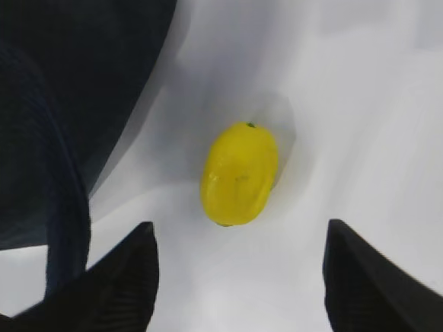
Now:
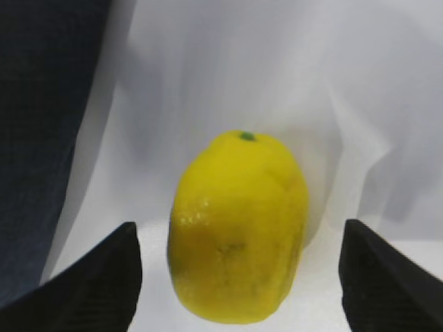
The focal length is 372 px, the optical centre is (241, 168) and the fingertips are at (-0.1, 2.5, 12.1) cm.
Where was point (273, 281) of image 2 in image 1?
[259, 198]
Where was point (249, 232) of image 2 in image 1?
[251, 171]
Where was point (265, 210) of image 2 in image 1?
[261, 162]
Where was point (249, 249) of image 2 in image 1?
[250, 180]
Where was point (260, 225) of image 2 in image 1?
[257, 169]
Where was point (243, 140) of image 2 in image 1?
[249, 127]
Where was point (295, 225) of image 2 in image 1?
[272, 171]
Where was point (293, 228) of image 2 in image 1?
[271, 172]
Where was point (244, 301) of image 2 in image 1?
[242, 208]
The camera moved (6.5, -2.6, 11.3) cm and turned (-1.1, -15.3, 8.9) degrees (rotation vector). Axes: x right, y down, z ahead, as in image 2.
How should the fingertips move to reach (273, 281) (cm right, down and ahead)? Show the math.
In image 1: (259, 198)
Lens distortion: small
Without the rotation = (259, 198) rotated by (1.1, 15.3, -8.9) degrees = (366, 181)
Disparity in y = 181 - 281 = -100 px
Pixels from centre = 181 - 168 = 13 px
Depth = (focal length * move down - pixels from centre * move ahead) / disparity = (372 * (-2.6) - 13 * 11.3) / (-100) = (-967.2 - 146.9) / (-100) = -1114.1 / (-100) = 11.1 cm
Right of the camera = (x - centre x) * depth / focal length = (273 - 241) * 11.1 / 372 = 1.0 cm
Down from the camera = (y - centre y) * depth / focal length = (281 - 168) * 11.1 / 372 = 3.4 cm
From the fingertips = (right, down, depth) - fingertips = (1.0, 3.4, 11.1) - (-0.1, 2.5, 12.1) = (1.1, 0.9, -1.0) cm
If I closed now, would that point be between the fingertips? yes
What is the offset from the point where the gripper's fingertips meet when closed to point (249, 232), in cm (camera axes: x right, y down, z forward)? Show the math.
In image 1: (251, 171)
Lens distortion: small
Without the rotation = (251, 171) rotated by (1.1, 15.3, -8.9) degrees = (353, 154)
Disparity in x = 353 - 249 = 104 px
Pixels from centre = 353 - 241 = 112 px
Depth = (focal length * move right - pixels from centre * move ahead) / disparity = (372 * 6.5 - 112 * 11.3) / 104 = (2418 - 1265.6) / 104 = 1152.4 / 104 = 11.1 cm
Right of the camera = (x - centre x) * depth / focal length = (249 - 241) * 11.1 / 372 = 0.2 cm
Down from the camera = (y - centre y) * depth / focal length = (232 - 168) * 11.1 / 372 = 1.9 cm
From the fingertips = (right, down, depth) - fingertips = (0.2, 1.9, 11.1) - (-0.1, 2.5, 12.1) = (0.3, -0.6, -1.0) cm
If I closed now, would that point be between the fingertips? maybe
